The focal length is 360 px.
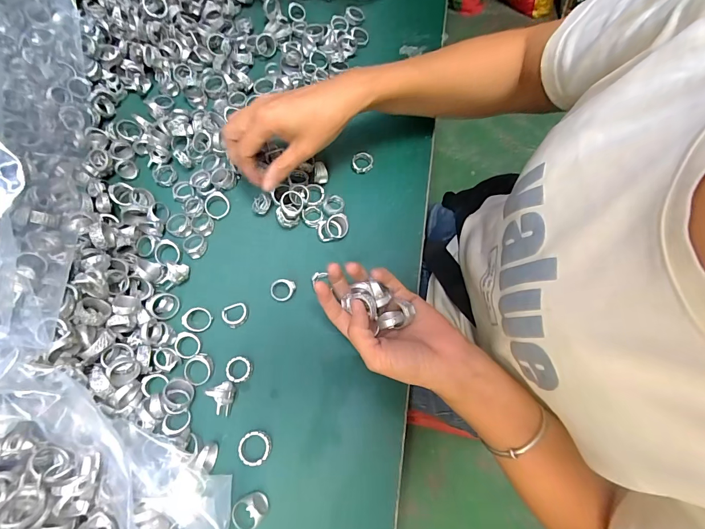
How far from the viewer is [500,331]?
0.928ft

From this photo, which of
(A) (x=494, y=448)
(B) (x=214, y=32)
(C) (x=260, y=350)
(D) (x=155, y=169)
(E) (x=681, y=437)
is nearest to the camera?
(E) (x=681, y=437)

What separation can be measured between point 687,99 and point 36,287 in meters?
0.45

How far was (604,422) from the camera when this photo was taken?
199 mm

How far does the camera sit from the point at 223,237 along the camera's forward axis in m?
0.38

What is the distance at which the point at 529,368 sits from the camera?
9.88 inches

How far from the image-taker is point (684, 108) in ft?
0.63

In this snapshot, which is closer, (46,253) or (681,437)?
(681,437)

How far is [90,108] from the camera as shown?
40.6 centimetres

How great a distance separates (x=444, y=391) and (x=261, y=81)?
407mm

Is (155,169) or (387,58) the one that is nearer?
(155,169)

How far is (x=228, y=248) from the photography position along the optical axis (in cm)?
37.2

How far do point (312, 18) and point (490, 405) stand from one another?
51.8 centimetres

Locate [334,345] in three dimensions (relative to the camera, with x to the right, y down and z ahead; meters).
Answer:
(-0.017, 0.077, 0.337)

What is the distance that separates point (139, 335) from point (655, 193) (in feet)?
1.29

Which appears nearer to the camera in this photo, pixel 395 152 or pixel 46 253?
pixel 46 253

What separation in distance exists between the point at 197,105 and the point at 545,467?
510 mm

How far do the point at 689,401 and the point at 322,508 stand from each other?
10.51 inches

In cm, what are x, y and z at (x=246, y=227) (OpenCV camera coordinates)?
(-11.4, -3.9, 38.1)

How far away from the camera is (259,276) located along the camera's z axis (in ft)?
1.18

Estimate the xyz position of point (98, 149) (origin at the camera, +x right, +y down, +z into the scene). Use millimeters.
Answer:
(-275, -124, 385)

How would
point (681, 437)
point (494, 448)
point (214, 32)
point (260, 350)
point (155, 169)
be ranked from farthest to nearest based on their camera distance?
point (214, 32)
point (155, 169)
point (260, 350)
point (494, 448)
point (681, 437)

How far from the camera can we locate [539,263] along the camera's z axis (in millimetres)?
242
